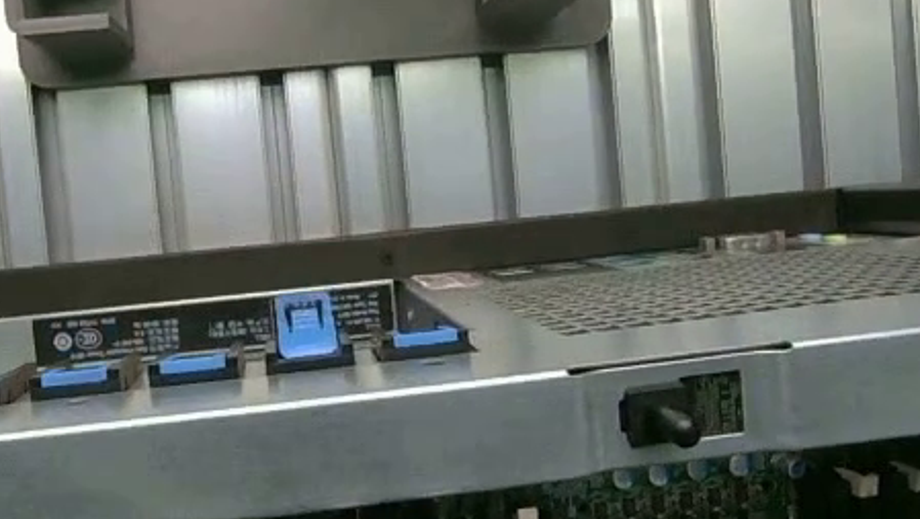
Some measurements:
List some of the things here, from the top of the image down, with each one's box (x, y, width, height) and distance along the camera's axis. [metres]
blue latch: [275, 291, 65, 70], 0.154 m
blue latch: [393, 326, 72, 25], 0.142 m
blue latch: [158, 351, 71, 26], 0.140 m
blue latch: [39, 365, 72, 25], 0.139 m
black plastic knob: [619, 384, 84, 63], 0.123 m

